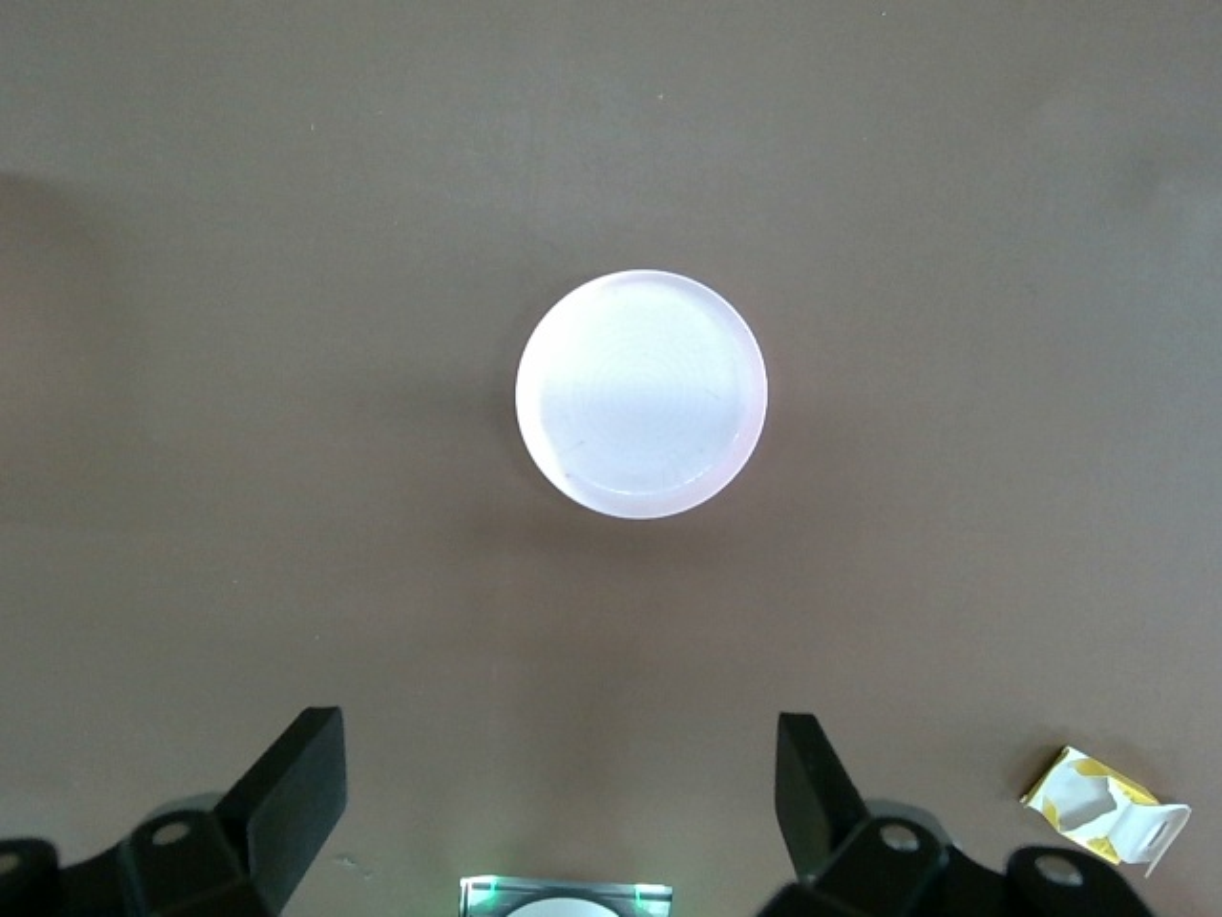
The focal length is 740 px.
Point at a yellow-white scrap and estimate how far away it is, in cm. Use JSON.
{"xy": [1108, 807], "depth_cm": 64.0}
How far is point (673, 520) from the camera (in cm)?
58.5
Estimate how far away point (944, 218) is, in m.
0.533
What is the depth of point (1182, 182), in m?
0.530
